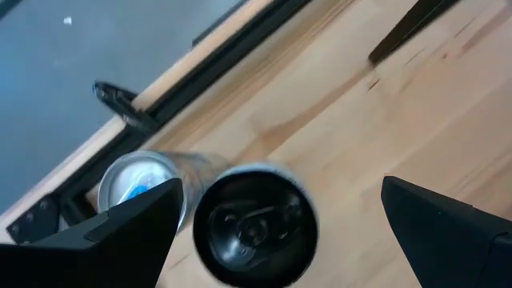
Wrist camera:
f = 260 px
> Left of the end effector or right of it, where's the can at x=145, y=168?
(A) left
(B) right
(A)
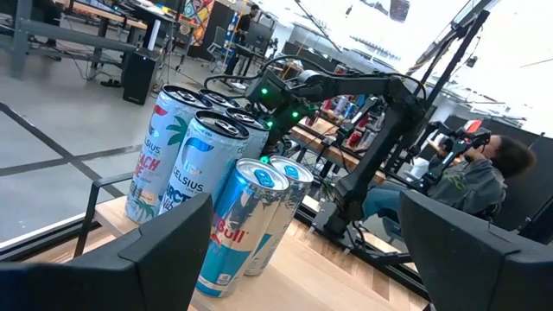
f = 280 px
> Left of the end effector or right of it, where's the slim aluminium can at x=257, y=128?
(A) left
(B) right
(A)
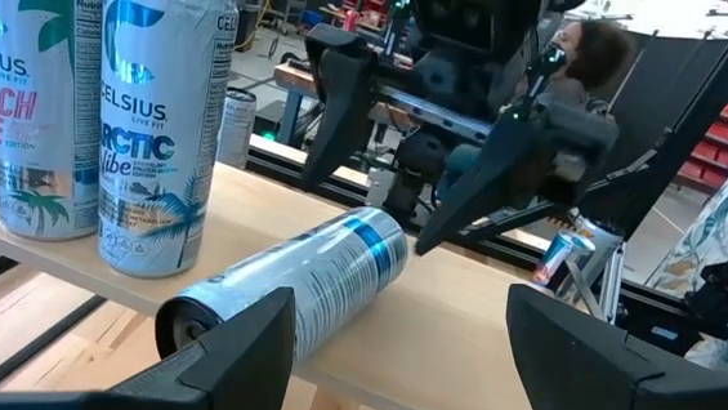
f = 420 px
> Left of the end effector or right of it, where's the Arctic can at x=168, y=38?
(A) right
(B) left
(B)
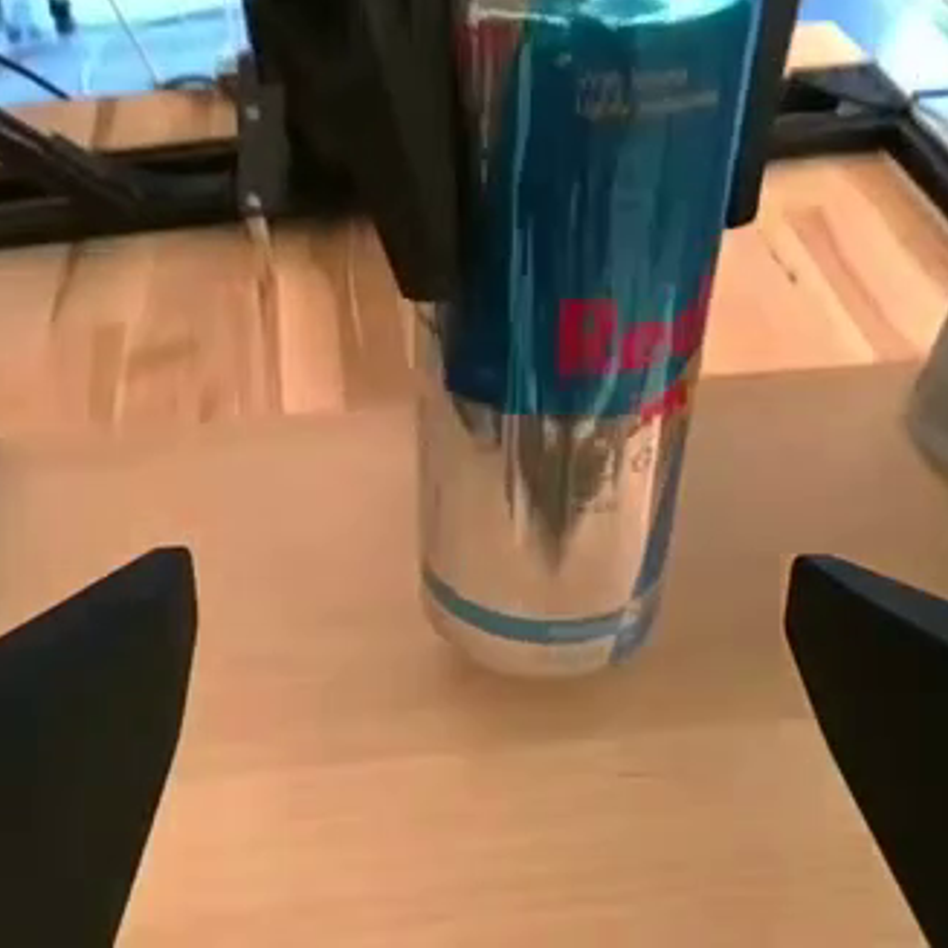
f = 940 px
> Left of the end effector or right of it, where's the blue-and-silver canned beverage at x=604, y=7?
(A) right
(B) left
(A)
